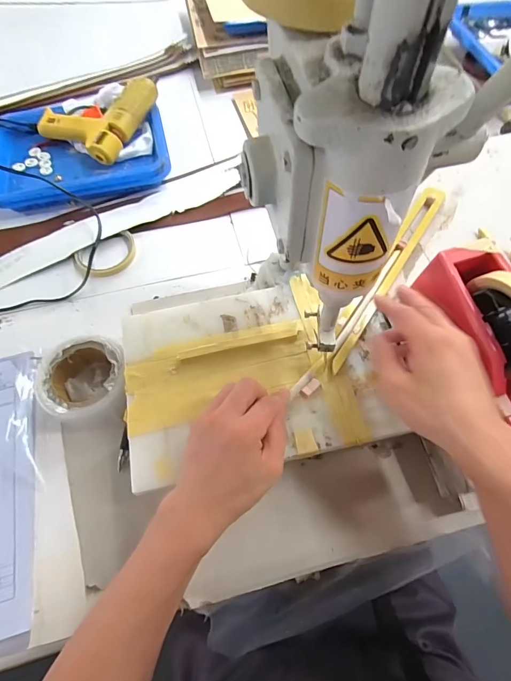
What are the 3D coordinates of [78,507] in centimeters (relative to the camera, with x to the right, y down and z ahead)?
(-18.9, 17.9, 40.8)

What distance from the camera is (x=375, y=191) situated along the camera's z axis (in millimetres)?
200

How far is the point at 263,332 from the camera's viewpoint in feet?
1.414

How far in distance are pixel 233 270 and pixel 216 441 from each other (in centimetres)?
30.4

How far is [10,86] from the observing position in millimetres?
777

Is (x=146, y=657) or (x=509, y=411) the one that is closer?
(x=146, y=657)

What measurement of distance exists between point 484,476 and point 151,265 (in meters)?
0.475

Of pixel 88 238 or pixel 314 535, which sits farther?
pixel 88 238

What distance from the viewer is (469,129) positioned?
24.4 centimetres

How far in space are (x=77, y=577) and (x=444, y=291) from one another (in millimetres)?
450

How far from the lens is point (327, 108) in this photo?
177 mm

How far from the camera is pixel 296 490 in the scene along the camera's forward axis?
40.9 cm

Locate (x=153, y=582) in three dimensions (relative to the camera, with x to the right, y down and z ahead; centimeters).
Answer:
(-8.0, 18.8, 29.7)

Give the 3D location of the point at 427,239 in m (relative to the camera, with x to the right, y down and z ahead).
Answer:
(0.221, -0.130, 0.487)

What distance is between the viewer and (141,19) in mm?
831

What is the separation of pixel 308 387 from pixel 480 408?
158 mm

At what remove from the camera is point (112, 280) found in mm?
543

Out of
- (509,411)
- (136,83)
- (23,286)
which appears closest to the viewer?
(509,411)

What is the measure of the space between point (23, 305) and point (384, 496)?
517 millimetres

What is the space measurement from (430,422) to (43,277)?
1.718 feet

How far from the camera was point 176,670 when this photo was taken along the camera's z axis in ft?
1.680

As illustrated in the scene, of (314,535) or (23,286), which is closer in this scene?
(314,535)

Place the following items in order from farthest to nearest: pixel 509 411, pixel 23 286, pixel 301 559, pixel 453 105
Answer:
pixel 23 286 > pixel 301 559 > pixel 509 411 > pixel 453 105
